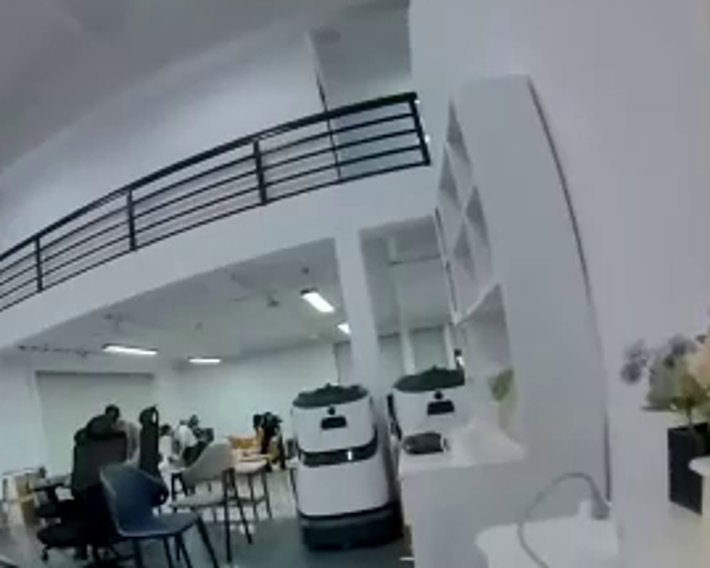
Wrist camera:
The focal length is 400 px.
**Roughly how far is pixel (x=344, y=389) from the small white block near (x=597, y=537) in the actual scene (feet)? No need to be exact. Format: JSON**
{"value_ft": 8}

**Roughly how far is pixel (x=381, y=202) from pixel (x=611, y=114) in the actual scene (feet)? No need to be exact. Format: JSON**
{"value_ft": 10}

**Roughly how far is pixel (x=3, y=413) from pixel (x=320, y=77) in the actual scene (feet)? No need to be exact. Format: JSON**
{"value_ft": 21}

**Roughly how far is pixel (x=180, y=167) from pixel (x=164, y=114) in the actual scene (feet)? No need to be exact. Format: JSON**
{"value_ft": 3}

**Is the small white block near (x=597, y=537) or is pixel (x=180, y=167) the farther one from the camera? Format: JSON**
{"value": "pixel (x=180, y=167)"}

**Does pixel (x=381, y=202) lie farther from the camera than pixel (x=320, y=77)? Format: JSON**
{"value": false}

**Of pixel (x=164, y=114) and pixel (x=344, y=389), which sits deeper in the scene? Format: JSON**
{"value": "pixel (x=164, y=114)"}

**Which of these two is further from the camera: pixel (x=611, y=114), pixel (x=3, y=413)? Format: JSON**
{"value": "pixel (x=3, y=413)"}

